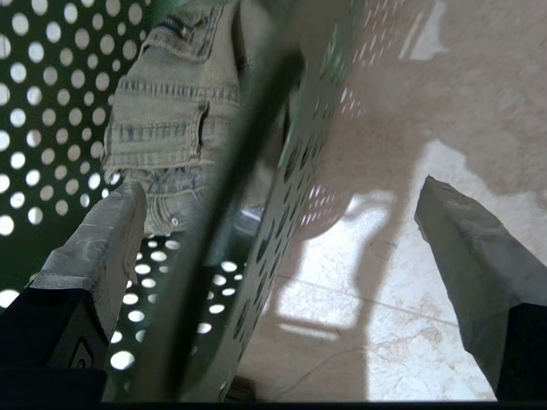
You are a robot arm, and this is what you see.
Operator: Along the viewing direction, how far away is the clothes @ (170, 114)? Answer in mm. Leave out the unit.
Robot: 338
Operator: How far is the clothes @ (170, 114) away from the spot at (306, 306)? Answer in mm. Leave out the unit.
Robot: 285
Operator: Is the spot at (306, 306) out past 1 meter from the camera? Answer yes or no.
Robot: No.
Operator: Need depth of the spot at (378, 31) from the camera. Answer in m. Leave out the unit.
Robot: 0.372
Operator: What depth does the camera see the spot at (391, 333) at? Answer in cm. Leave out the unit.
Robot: 44.1
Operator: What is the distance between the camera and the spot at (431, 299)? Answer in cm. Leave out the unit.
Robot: 41.9
